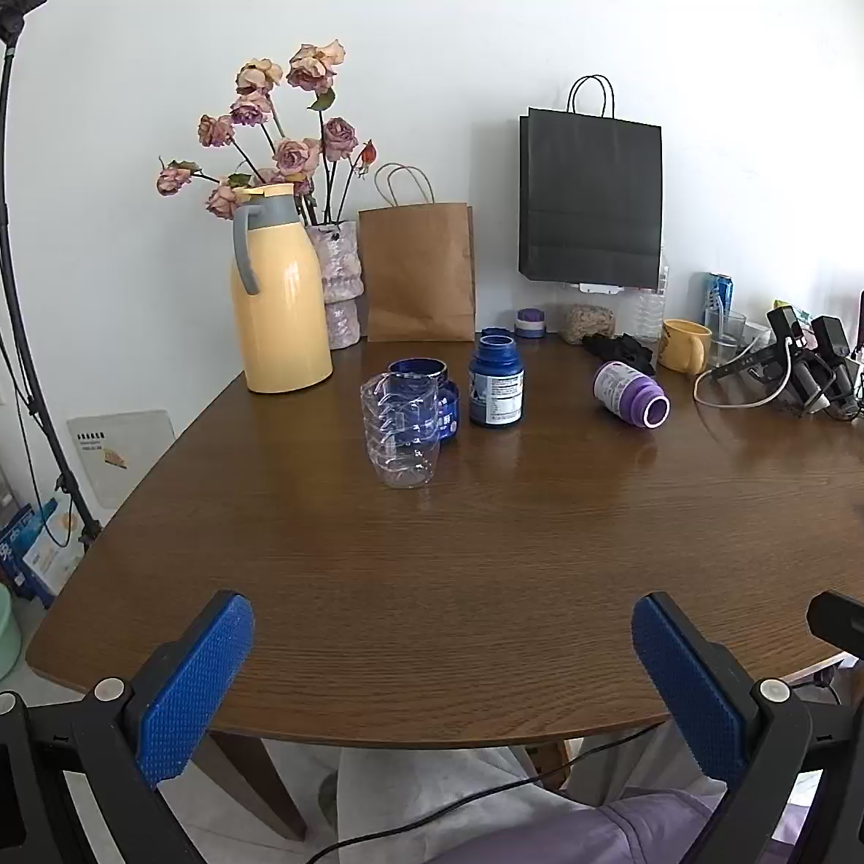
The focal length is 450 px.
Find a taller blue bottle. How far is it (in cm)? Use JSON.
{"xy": [497, 383], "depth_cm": 48.8}
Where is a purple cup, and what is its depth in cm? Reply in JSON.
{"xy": [631, 394], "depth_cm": 49.0}
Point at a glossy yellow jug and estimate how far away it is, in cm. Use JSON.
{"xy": [278, 292], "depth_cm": 55.9}
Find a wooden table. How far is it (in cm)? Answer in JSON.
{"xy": [518, 555], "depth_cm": 34.2}
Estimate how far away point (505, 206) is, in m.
0.751
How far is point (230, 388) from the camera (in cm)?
66.5
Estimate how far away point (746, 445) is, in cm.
48.0
